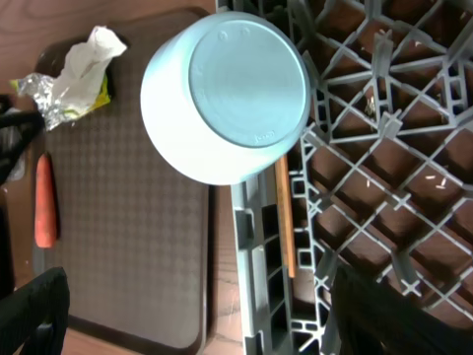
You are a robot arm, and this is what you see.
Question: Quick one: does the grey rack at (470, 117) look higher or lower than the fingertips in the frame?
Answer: higher

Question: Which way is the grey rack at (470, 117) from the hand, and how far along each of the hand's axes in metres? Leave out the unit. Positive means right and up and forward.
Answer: [0.183, 0.018, 0.142]

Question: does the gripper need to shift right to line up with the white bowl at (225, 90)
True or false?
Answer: true

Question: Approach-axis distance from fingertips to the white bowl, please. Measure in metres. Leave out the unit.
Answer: 0.123

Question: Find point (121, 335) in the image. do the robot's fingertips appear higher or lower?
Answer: higher

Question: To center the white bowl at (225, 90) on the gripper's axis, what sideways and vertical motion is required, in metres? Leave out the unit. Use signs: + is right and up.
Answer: [0.014, 0.038]

